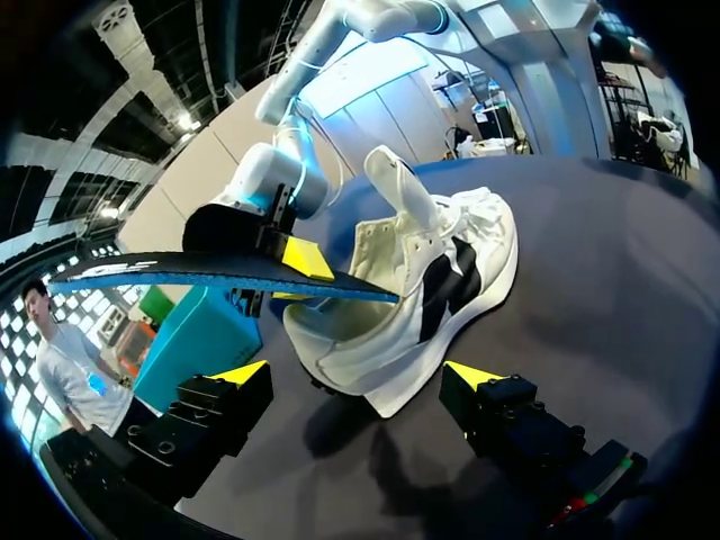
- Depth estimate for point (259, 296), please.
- Looks like 22.6 cm.
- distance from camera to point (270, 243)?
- I'd say 20.1 cm.
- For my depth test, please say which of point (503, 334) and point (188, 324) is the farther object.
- Point (188, 324) is further.
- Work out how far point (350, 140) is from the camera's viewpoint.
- 203.5 cm from the camera.
